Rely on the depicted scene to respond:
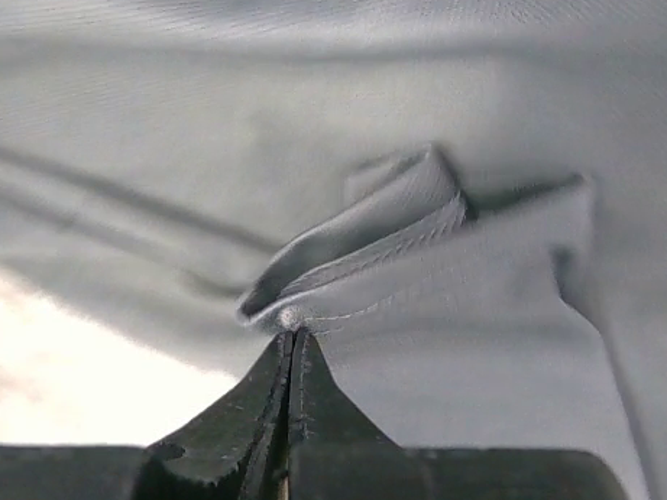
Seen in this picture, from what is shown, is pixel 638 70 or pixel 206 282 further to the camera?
pixel 206 282

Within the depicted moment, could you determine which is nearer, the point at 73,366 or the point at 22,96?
the point at 22,96

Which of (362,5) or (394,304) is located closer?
(362,5)

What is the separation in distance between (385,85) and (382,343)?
0.283ft

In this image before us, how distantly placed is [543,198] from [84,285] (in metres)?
0.178

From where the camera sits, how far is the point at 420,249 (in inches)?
6.86

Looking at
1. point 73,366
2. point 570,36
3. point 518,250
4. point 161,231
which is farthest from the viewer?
point 73,366

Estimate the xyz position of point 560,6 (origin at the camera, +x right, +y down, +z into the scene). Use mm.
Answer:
(59, -63, 151)

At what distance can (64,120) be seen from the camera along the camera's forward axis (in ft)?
0.638

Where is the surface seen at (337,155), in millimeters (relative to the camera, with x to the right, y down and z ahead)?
(1, -30, 183)

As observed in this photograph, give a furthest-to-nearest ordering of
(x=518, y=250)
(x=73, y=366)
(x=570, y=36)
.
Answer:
(x=73, y=366) > (x=518, y=250) > (x=570, y=36)

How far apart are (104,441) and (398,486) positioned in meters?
0.291

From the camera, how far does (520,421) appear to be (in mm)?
209

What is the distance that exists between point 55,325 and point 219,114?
0.432 ft

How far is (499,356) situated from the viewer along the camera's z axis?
19.5 centimetres

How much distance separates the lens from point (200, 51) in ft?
0.572

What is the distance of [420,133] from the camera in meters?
0.170

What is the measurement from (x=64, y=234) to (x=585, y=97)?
188mm

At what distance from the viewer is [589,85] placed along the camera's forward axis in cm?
15.6

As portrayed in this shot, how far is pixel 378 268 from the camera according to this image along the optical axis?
0.178m

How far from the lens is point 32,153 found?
0.668 feet

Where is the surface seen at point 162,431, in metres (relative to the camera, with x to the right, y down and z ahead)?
(-0.083, 0.088, 0.270)

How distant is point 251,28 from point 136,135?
2.18 inches
